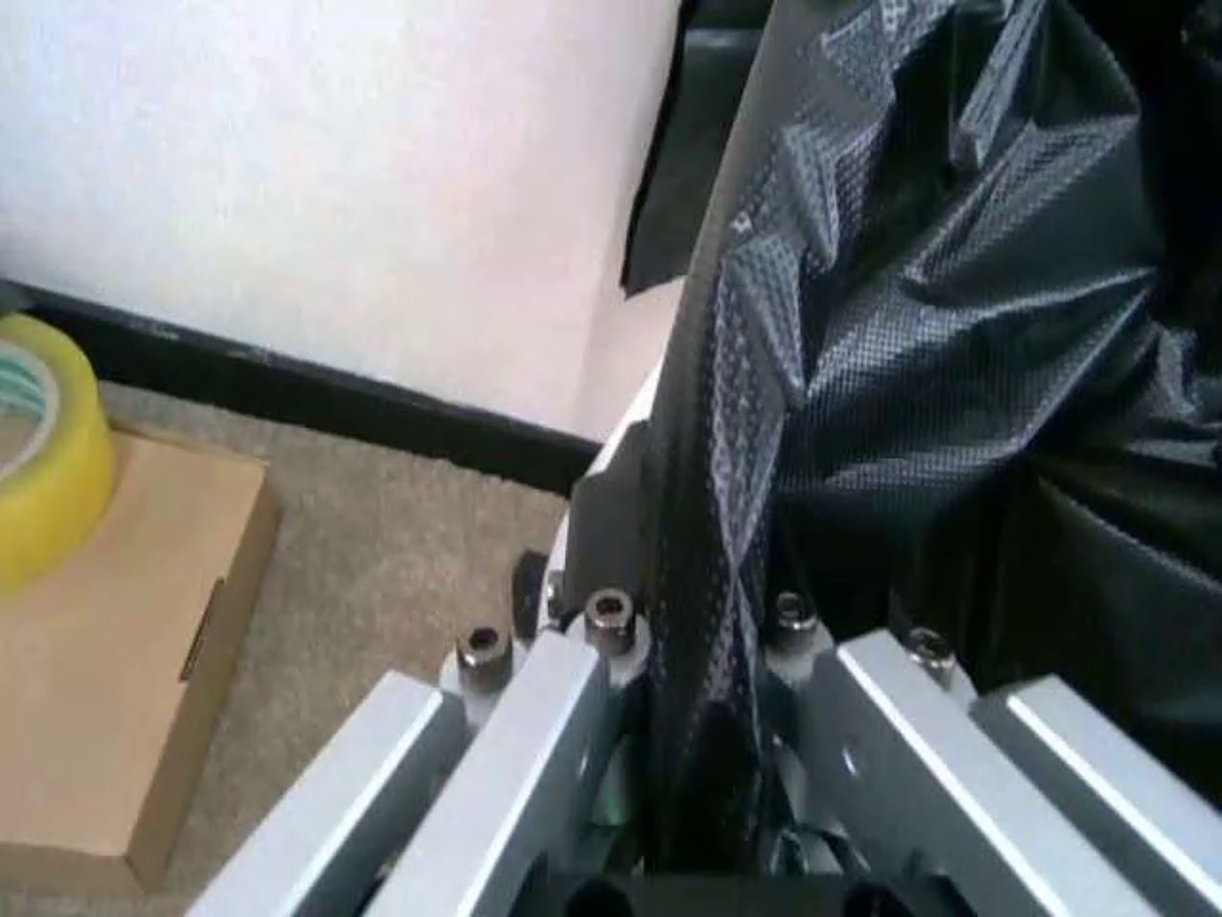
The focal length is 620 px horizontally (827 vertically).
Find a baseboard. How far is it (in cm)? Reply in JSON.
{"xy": [134, 352], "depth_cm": 44.6}
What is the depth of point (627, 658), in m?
0.09
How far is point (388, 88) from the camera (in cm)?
34.2
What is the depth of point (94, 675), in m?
0.31
